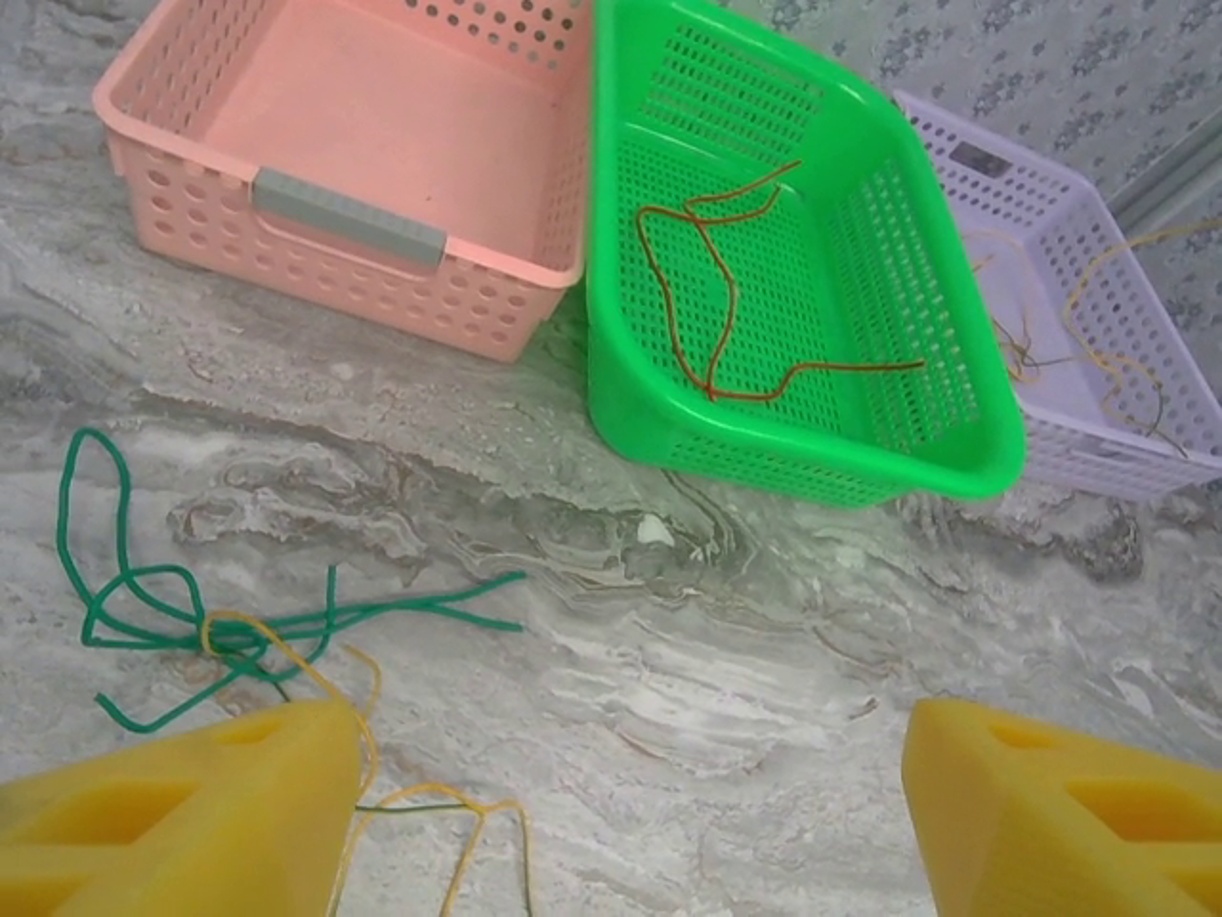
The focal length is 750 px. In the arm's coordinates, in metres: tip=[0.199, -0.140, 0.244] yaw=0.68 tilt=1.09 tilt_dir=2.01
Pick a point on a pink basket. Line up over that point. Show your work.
Pink basket: pixel (363, 157)
Going straight down, the gripper lands at: (362, 883)
Offset right in the picture ~ -0.074 m
Offset up in the picture ~ 0.376 m
Picture right, in the arm's axes = (cos(yaw), sin(yaw)) = (cos(0.68), sin(0.68)) = (0.778, 0.629)
Picture up, in the arm's axes = (-sin(yaw), cos(yaw)) = (-0.629, 0.778)
Move = offset right * picture right + offset up * picture up = -0.074 * (0.778, 0.629) + 0.376 * (-0.629, 0.778) = (-0.294, 0.246) m
Target = tip + move = (0.199, -0.140) + (-0.294, 0.246) = (-0.095, 0.106) m
Distance to move = sqrt((-0.294)**2 + 0.246**2) = 0.383 m
Lined up already (within 0.02 m)? 0.383 >= 0.02, so no
